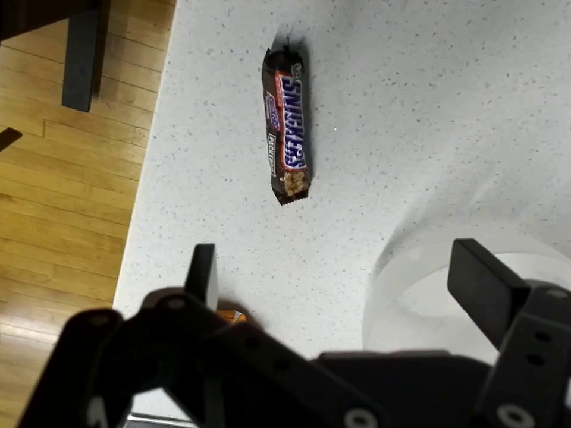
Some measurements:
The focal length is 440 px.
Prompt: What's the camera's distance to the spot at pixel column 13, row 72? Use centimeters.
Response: roughly 116.4 centimeters

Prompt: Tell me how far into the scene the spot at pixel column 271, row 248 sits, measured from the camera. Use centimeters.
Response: roughly 41.9 centimeters

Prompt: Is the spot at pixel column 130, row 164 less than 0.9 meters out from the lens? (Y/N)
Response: N

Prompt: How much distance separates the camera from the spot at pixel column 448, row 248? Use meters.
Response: roughly 0.417 meters

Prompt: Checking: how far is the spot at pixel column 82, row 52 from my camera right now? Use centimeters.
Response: roughly 105.3 centimeters

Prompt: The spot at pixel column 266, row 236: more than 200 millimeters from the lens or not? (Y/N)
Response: Y

